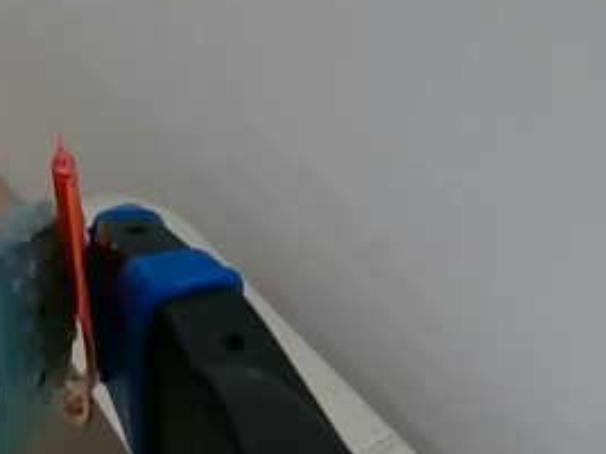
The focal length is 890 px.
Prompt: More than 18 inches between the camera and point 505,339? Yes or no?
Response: yes

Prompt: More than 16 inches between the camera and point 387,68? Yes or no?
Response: yes

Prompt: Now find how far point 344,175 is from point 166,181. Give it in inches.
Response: 7.7

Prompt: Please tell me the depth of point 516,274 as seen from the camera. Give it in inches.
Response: 24.3

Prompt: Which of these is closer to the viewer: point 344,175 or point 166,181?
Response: point 344,175

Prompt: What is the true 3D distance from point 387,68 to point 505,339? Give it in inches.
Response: 8.0

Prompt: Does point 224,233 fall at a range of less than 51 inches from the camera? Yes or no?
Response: yes

